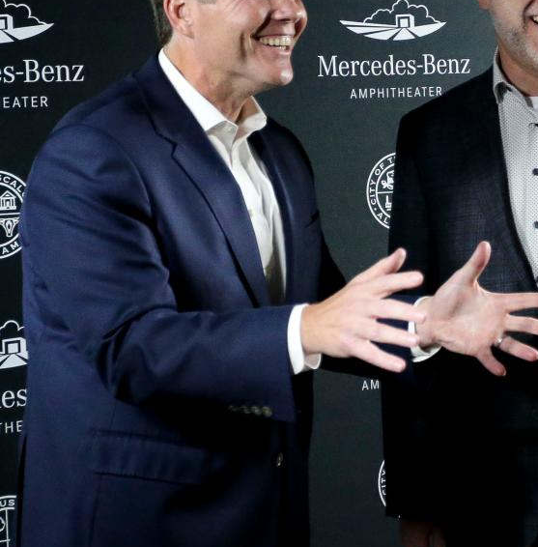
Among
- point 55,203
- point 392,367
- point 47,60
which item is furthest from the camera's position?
point 47,60

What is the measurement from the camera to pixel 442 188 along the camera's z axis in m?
2.19

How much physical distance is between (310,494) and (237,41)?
149 centimetres

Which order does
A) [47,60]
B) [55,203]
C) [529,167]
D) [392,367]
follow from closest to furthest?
[392,367] → [55,203] → [529,167] → [47,60]

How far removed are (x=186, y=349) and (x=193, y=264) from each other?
0.22 meters

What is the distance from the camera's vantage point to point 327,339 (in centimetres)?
156

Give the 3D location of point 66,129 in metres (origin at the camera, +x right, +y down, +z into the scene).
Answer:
(-0.32, -0.23, 1.84)

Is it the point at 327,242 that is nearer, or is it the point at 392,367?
the point at 392,367

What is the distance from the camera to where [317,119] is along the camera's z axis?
9.75ft

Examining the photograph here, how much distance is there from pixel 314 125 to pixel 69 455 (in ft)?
4.47

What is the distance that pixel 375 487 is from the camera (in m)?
3.10

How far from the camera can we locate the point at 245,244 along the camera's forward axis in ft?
6.25

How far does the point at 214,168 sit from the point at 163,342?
36cm

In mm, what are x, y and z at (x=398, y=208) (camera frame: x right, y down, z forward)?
(255, -128, 2262)

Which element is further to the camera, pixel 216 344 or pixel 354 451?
pixel 354 451

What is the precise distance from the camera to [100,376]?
69.0 inches

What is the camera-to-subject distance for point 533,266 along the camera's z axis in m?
2.09

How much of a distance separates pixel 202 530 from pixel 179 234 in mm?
481

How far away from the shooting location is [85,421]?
186 cm

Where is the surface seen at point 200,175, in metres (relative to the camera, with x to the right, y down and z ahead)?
(-0.11, -0.16, 1.88)

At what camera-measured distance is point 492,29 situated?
314 centimetres

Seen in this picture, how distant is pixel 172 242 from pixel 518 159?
28.2 inches

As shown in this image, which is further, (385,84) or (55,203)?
(385,84)
